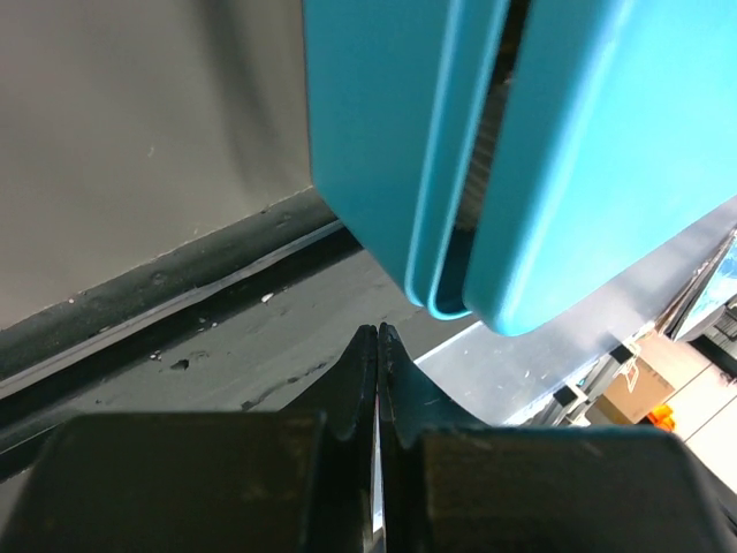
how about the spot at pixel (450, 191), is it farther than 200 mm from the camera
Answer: no
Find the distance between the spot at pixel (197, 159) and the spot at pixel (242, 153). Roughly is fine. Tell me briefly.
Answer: roughly 12 mm
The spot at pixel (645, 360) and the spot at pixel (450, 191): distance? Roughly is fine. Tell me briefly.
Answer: Approximately 4821 mm.
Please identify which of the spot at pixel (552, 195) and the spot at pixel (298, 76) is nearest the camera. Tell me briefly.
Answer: Pretty sure it's the spot at pixel (552, 195).
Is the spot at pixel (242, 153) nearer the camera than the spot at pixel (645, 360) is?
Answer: yes
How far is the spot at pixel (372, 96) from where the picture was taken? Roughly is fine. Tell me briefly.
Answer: Roughly 97 mm from the viewpoint.
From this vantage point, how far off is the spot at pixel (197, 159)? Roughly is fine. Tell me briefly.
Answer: 117 mm or so.
